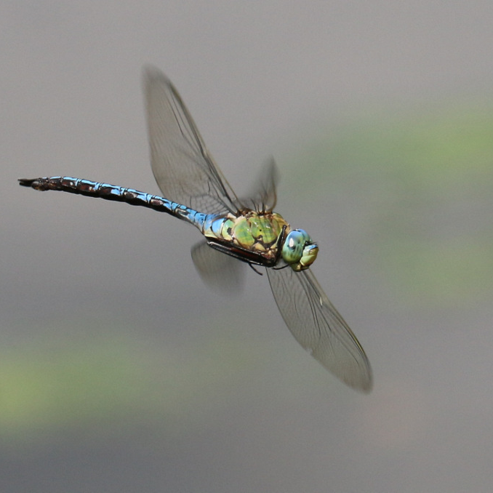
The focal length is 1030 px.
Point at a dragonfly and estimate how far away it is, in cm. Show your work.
Location: (231, 230)
Edges: (144, 70), (371, 387)
Apparent span = sqrt((371 - 144)**2 + (387 - 70)**2) = 390 px
Real span ~ 9.4 cm
Distance from the camera = focal length * real span / apparent span = 1030 * 9.4 / 390 = 24.8 cm
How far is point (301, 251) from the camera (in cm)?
23.7
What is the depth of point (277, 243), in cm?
24.0
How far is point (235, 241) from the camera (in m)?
0.243
